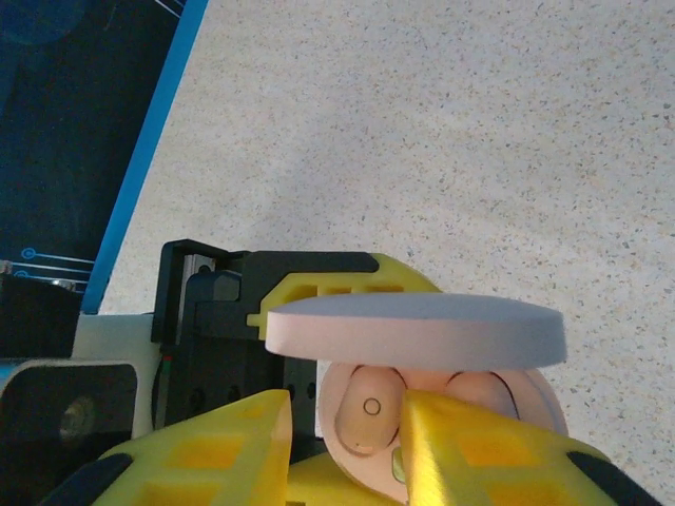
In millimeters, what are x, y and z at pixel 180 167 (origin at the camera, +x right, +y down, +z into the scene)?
(-227, -130, 591)

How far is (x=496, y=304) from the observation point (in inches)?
2.91

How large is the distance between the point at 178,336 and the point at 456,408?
0.293 ft

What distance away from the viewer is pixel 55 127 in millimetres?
588

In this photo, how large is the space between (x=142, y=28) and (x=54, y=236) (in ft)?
1.15

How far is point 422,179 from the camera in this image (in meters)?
0.39

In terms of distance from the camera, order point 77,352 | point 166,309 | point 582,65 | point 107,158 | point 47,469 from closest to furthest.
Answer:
1. point 47,469
2. point 77,352
3. point 166,309
4. point 582,65
5. point 107,158

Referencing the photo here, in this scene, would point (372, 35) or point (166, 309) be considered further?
point (372, 35)

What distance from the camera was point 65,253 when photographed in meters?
0.66

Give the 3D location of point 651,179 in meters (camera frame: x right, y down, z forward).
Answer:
(0.227, -0.056, 0.296)

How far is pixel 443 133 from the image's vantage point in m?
0.39

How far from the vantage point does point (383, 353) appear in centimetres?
6.6

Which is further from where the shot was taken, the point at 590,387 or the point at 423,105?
the point at 423,105

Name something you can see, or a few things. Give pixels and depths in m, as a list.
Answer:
- pink earbud (370, 406): 0.093 m

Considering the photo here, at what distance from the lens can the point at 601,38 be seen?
328 millimetres

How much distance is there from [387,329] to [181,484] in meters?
0.04

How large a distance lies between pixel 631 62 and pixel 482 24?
13.2 cm

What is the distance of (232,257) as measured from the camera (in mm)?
148
